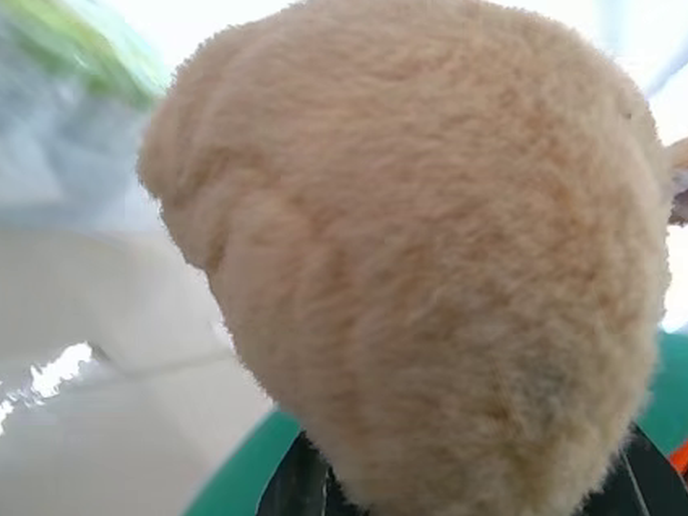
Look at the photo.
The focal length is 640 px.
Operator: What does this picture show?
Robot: A fuzzy tan plush object fills most of the view, in front of a green surface and a pale, shiny floor.
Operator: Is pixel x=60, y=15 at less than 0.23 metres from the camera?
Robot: no
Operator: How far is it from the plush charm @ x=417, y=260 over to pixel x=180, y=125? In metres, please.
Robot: The actual distance between the plush charm @ x=417, y=260 and pixel x=180, y=125 is close to 0.035 metres.
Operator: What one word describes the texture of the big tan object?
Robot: Fuzzy
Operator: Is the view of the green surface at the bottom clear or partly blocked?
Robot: It is partly blocked by the object in front of it.
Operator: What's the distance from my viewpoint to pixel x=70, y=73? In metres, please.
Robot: From the lens, pixel x=70, y=73 is about 0.402 metres away.
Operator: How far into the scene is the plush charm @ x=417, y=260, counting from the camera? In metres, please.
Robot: The camera is separated from the plush charm @ x=417, y=260 by 0.055 metres.
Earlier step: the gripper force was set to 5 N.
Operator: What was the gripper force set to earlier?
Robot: 5 N
